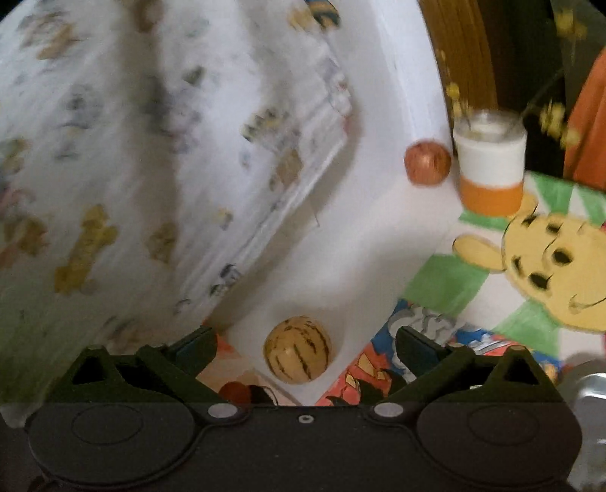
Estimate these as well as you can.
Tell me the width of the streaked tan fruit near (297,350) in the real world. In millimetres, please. Probably around 48 mm.
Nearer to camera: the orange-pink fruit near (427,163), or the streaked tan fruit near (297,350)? It's the streaked tan fruit.
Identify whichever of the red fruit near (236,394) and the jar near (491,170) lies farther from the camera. The more distant is the jar.
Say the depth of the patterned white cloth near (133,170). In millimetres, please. I'd estimate 162 mm.
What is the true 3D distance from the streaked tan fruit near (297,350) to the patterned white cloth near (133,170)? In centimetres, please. Just about 16.9 cm.
